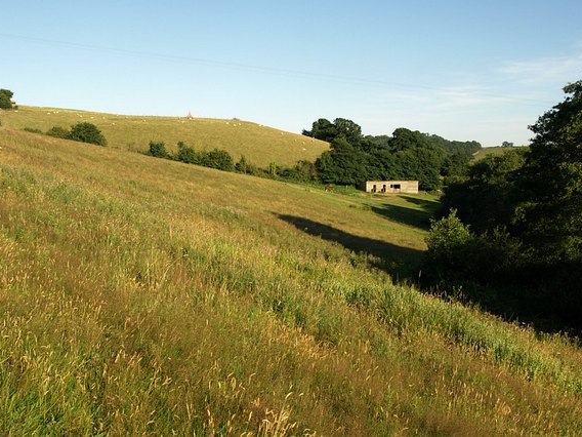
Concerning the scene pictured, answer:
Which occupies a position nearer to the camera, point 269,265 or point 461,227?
point 269,265

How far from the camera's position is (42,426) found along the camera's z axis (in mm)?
2713

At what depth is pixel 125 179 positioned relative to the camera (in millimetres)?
35781

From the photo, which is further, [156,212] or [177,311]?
[156,212]

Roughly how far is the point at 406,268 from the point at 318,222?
20898mm

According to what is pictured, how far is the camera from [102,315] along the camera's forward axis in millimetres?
4237

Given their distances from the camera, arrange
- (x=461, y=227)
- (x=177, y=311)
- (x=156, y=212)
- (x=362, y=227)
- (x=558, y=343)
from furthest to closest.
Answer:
(x=362, y=227)
(x=461, y=227)
(x=156, y=212)
(x=558, y=343)
(x=177, y=311)

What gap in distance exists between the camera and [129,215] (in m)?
11.8

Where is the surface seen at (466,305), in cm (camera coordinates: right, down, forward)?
(522, 257, 1293)

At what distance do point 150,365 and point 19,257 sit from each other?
309 centimetres

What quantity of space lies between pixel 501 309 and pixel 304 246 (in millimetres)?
11044

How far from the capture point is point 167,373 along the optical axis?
354 centimetres

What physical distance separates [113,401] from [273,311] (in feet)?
10.3

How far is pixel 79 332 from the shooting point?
3.75 m

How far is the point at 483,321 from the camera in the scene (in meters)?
8.50

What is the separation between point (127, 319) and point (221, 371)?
1.05m

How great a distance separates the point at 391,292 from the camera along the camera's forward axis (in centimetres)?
823

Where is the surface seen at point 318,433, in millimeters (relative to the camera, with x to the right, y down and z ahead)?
(200, 1579, 3196)

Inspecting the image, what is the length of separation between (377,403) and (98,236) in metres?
6.13

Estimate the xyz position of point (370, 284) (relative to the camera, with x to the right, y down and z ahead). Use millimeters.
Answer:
(1825, 1520, 9993)

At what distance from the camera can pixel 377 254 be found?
30137mm

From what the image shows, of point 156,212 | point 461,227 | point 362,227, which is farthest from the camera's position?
point 362,227

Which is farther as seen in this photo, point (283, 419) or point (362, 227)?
point (362, 227)
